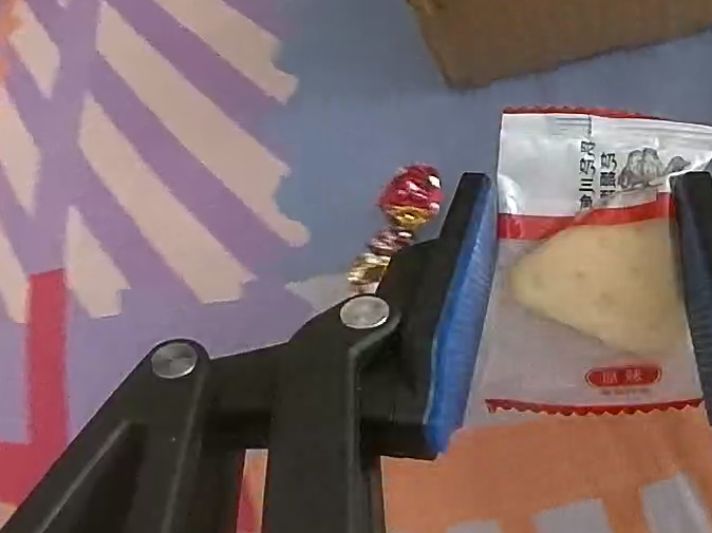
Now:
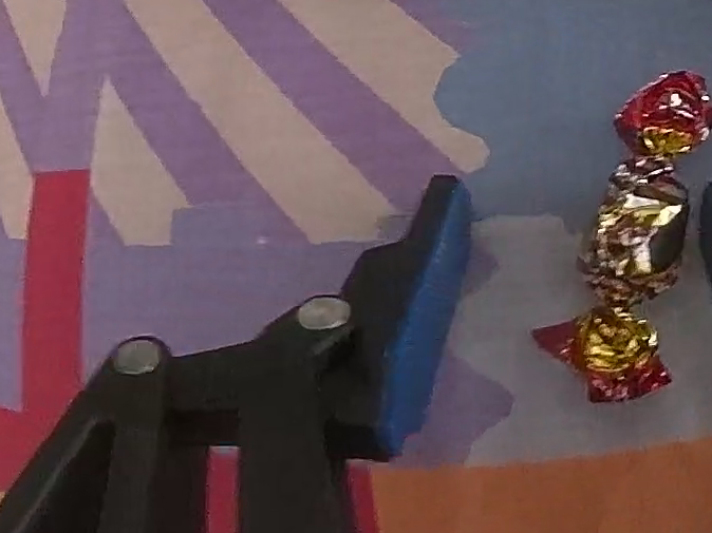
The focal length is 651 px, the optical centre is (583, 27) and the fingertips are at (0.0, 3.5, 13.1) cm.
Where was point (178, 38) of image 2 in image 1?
[114, 170]
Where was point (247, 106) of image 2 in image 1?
[161, 215]
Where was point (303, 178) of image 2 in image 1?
[198, 262]
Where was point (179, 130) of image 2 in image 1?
[119, 235]
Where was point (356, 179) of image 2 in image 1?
[229, 260]
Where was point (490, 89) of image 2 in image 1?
[310, 189]
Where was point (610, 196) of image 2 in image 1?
[368, 260]
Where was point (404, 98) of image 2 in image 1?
[256, 201]
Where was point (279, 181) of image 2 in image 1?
[183, 264]
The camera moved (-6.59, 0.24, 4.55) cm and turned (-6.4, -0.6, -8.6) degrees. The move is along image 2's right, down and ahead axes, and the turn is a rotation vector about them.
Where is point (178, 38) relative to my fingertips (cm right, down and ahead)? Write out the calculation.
Match in image 1: (114, 170)
Lens distortion: too large to triangulate
Estimated depth ≈ 14.6 cm
Right of the camera ≈ -10.6 cm
Down from the camera ≈ 0.3 cm
Offset = (right, down, depth) − fingertips = (-10.6, 0.3, 14.6) − (0.0, 3.5, 13.1) = (-10.6, -3.2, 1.5) cm
Between the fingers? no
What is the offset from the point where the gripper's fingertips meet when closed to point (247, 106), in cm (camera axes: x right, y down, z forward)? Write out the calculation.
Match in image 1: (161, 215)
Lens distortion: too large to triangulate
Estimated depth ≈ 13.7 cm
Right of the camera ≈ -7.9 cm
Down from the camera ≈ 1.8 cm
Offset = (right, down, depth) − fingertips = (-7.9, 1.8, 13.7) − (0.0, 3.5, 13.1) = (-7.9, -1.7, 0.6) cm
Between the fingers? no
